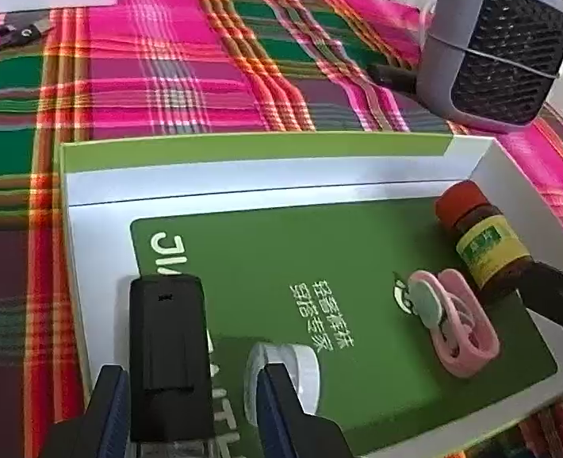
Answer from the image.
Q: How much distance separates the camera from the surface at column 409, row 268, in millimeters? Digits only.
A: 226
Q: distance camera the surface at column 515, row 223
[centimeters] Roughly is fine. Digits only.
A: 26
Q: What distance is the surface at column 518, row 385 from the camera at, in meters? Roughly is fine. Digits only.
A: 0.20
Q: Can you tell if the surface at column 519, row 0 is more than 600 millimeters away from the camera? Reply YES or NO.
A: NO.
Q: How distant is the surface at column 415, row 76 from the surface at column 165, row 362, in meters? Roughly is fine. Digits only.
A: 0.31
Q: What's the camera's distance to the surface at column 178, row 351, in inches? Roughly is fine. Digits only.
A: 6
